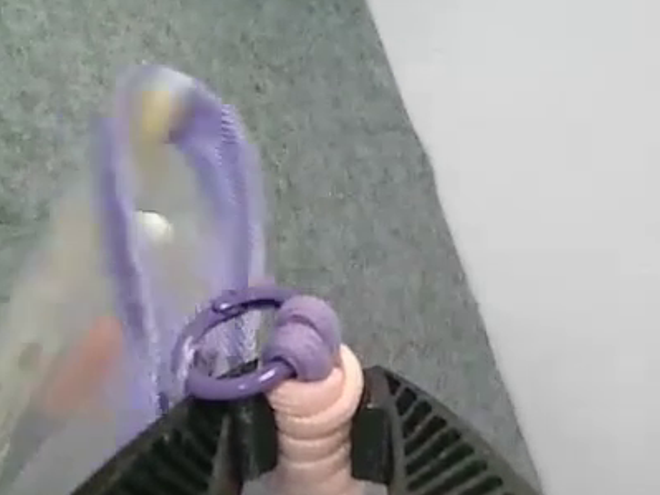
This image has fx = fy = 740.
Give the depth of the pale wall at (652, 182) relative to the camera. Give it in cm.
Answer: 41.0 centimeters
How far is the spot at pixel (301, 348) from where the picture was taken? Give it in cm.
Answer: 10.3 centimeters
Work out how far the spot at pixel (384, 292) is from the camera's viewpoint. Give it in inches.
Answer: 18.5 inches
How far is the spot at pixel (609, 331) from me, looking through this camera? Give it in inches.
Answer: 17.3 inches
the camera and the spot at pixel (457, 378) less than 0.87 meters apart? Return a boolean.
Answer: True
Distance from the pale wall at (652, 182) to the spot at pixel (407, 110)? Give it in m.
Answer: 0.192 meters
